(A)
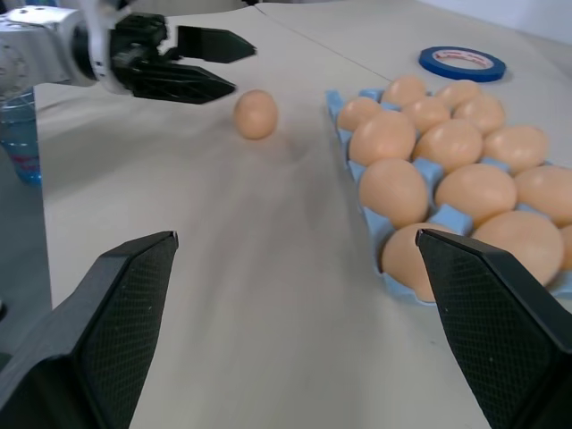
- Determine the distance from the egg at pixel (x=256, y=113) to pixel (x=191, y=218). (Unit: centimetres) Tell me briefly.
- Close to 11.5 cm.
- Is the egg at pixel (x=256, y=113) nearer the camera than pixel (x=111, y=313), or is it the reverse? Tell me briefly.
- Pixel (x=111, y=313), I think.
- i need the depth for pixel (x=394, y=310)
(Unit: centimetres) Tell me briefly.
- Its depth is about 19.3 cm.
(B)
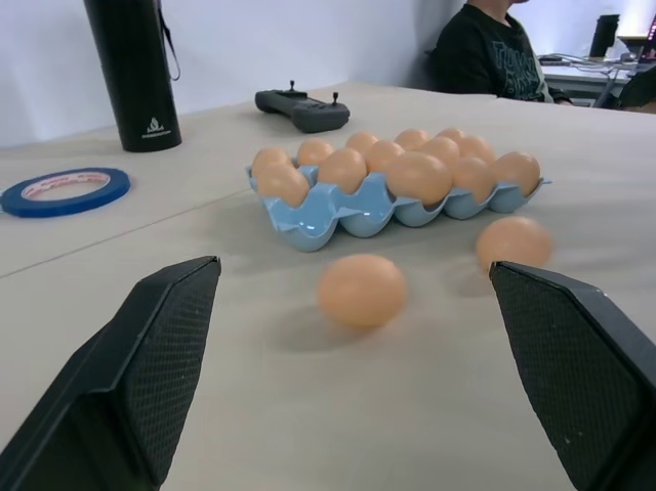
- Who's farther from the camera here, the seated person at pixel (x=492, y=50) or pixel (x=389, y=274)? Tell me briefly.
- Probably the seated person at pixel (x=492, y=50).
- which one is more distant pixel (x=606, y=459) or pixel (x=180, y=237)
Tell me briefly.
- pixel (x=180, y=237)
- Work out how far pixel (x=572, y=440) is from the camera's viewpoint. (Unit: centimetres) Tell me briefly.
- I'd estimate 7.0 cm.
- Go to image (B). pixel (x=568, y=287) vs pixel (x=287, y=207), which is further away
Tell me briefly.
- Pixel (x=287, y=207), it's more distant.
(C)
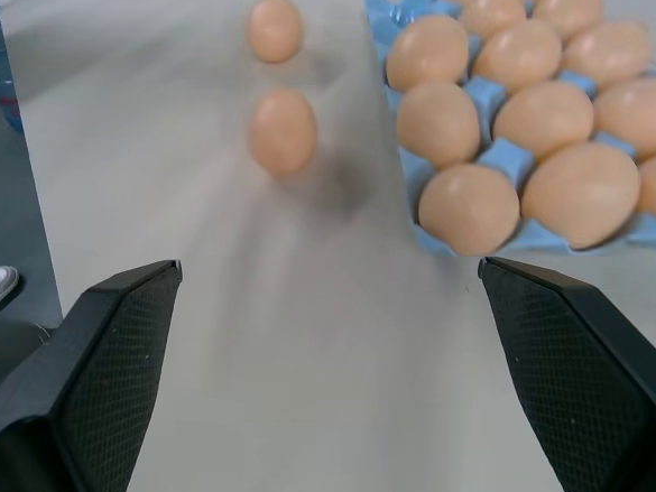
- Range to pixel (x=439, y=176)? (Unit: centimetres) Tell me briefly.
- Pixel (x=439, y=176) sits about 19.6 cm away.
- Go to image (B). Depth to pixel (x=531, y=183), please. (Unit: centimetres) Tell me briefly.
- Looks like 33.3 cm.
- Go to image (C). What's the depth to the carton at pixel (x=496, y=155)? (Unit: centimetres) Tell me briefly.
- About 20.6 cm from the camera.
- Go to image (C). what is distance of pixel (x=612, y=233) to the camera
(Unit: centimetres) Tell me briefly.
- It's roughly 19.3 cm from the lens.
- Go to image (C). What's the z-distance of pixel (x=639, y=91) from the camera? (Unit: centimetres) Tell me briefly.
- 20.9 cm.
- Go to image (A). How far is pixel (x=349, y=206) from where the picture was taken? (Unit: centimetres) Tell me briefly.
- About 26.2 cm.
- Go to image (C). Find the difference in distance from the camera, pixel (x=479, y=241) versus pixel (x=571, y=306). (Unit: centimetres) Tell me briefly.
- Depth difference is 11.3 cm.
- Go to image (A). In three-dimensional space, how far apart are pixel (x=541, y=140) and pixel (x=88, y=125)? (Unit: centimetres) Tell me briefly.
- Straight line: 40.0 cm.
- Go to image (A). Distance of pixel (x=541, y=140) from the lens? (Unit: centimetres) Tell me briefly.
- I'd say 25.1 cm.
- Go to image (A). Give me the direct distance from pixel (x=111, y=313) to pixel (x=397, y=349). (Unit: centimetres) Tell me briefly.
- 15.0 cm or so.
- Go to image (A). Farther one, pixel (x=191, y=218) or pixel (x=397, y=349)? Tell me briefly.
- Pixel (x=191, y=218).
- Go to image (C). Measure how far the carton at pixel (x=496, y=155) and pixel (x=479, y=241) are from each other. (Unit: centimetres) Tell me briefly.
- About 4.7 cm.
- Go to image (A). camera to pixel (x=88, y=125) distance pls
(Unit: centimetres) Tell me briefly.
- Approximately 35.6 cm.
